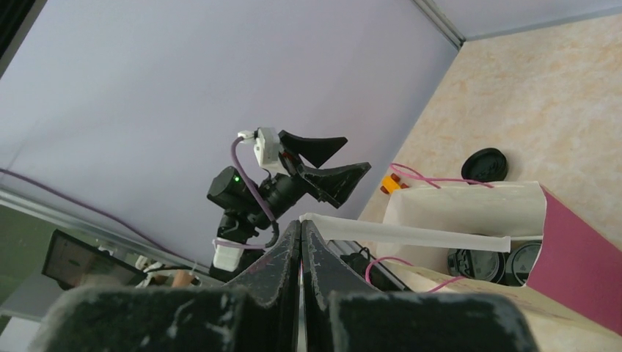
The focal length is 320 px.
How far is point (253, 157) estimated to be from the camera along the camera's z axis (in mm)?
906

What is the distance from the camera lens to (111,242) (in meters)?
0.81

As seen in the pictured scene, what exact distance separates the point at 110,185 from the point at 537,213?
890 mm

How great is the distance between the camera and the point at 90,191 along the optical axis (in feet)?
2.58

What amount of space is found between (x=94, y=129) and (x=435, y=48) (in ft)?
3.32

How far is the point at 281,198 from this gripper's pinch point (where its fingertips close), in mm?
363

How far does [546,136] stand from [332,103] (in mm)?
538

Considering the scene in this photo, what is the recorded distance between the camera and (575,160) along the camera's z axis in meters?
0.57

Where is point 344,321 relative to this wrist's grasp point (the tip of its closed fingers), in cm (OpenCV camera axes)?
(0.7, -0.6, -11.7)

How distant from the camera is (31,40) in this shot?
26.66 inches

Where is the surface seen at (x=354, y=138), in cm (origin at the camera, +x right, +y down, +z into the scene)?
(13.7, -12.6, 100.5)

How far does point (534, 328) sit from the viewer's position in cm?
49.9

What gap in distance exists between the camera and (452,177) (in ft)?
2.54

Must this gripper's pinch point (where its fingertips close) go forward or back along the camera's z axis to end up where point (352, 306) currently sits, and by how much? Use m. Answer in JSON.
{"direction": "back", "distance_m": 0.117}

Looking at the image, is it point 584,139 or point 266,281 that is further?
point 584,139

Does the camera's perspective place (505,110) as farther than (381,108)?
No

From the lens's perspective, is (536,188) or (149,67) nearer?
(536,188)

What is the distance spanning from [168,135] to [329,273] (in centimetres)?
83.6

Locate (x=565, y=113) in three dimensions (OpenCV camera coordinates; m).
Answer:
(0.504, -0.129, 0.621)

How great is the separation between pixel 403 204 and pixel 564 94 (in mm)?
449

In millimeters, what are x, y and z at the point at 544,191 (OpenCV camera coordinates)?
(236, 13, 317)

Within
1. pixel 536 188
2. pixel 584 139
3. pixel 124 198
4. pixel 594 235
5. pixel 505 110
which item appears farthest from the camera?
pixel 124 198

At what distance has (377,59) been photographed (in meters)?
0.97

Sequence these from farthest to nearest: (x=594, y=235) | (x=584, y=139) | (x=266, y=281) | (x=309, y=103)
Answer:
(x=309, y=103) > (x=584, y=139) > (x=594, y=235) > (x=266, y=281)

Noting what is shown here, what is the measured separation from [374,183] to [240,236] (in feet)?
2.01

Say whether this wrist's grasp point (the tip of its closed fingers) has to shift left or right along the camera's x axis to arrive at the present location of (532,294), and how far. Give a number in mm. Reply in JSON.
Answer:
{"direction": "right", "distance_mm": 227}

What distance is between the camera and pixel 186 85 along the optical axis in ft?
2.63
